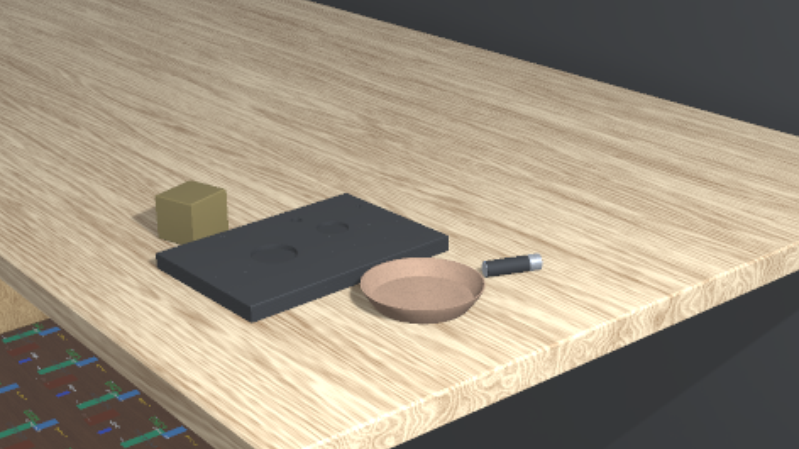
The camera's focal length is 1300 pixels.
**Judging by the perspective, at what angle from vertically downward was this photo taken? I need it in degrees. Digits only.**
67

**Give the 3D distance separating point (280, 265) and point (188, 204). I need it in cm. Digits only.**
11.5

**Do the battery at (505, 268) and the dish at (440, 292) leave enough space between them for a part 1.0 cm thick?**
yes

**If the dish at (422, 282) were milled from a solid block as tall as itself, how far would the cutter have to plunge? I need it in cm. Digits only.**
1.3

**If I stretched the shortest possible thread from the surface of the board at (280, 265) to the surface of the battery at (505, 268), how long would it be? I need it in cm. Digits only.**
5.4

